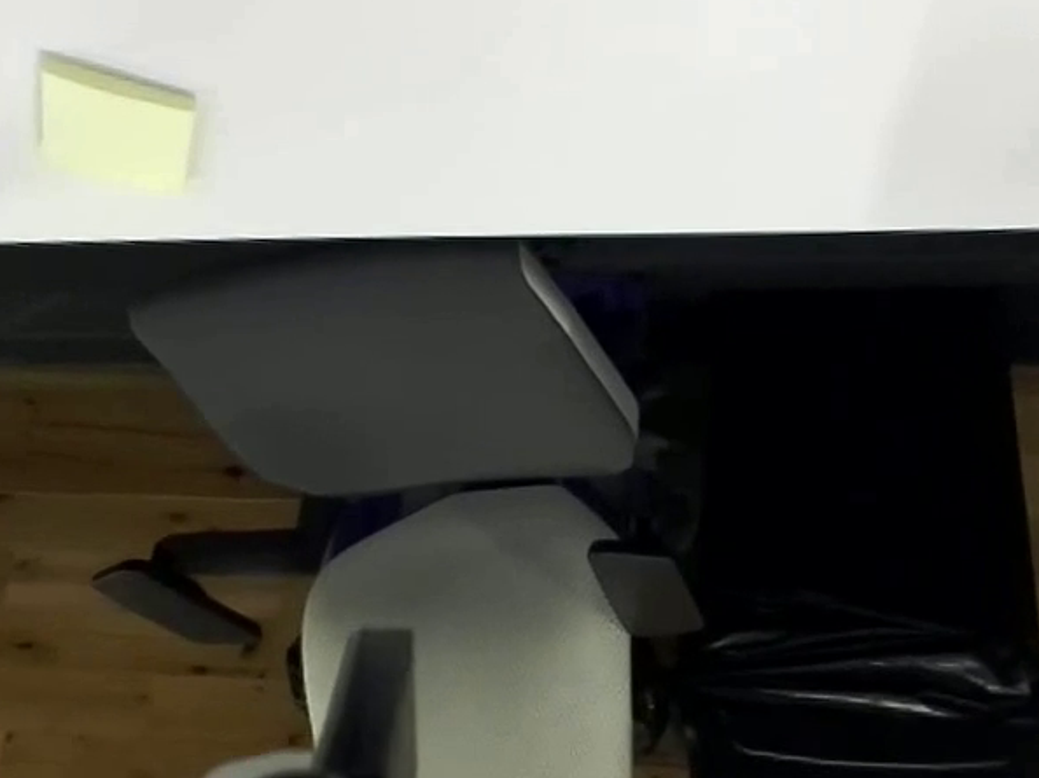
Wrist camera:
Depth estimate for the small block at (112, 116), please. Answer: It's 0.692 m away.
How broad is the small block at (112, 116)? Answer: Roughly 0.083 m.
